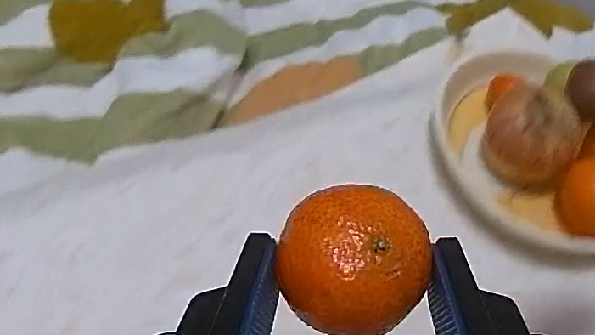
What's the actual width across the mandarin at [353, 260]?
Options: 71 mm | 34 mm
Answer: 34 mm
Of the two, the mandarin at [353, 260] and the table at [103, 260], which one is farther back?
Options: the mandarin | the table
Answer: the table
